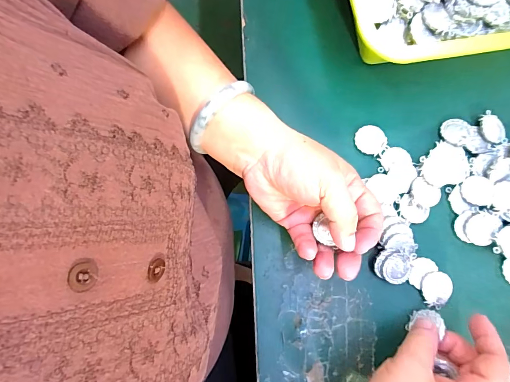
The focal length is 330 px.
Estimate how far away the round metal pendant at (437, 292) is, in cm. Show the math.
Edges: (437, 271), (437, 309)
True size: about 3.3 cm
Size in pixels = 309 - 271 = 38 px
Distance from the camera = focal length * true size / size in pixels = 330 * 3.3 / 38 = 28.7 cm
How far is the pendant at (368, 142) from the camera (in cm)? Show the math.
Edges: (354, 140), (387, 140)
True size: about 3.1 cm
Size in pixels = 387 - 354 = 33 px
Distance from the camera = focal length * true size / size in pixels = 330 * 3.1 / 33 = 31.0 cm
